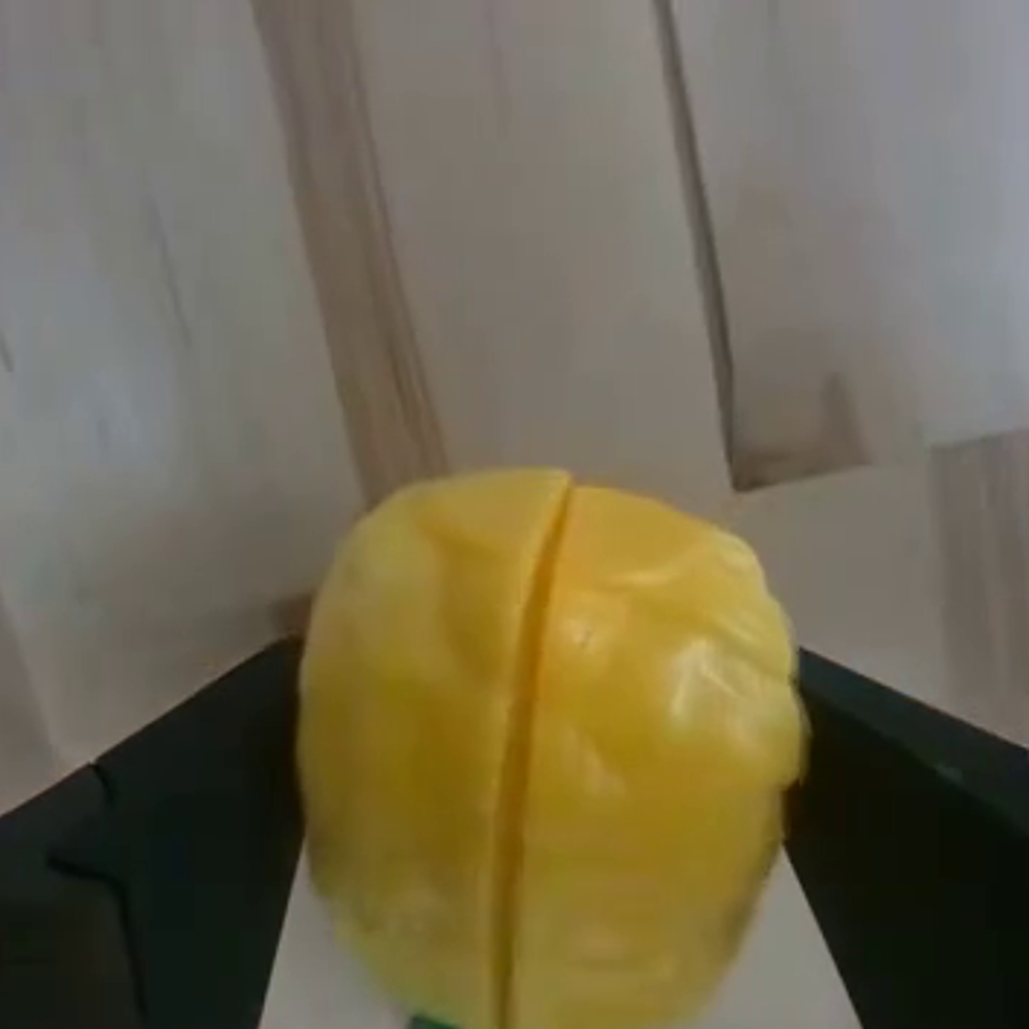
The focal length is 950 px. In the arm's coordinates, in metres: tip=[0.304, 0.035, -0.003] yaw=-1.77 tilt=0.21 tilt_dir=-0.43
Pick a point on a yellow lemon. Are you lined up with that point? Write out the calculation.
Yellow lemon: at (545, 760)
Where the gripper would land: (561, 681)
Gap right in the picture ≈ -0.005 m
Gap up in the picture ≈ 0.004 m
Picture right, in the arm's axes = (cos(yaw), sin(yaw)) = (cos(-1.77), sin(-1.77)) = (-0.198, -0.980)
Picture up, in the arm's axes = (-sin(yaw), cos(yaw)) = (0.980, -0.198)
Move = gap right * picture right + gap up * picture up = -0.005 * (-0.198, -0.980) + 0.004 * (0.980, -0.198) = (0.005, 0.004) m
New position = tip + move = (0.304, 0.035) + (0.005, 0.004) = (0.309, 0.039) m
Length of the move = sqrt(0.005^2 + 0.004^2) = 0.006 m
Lined up (within 0.02 m)? 0.006 < 0.02, so yes
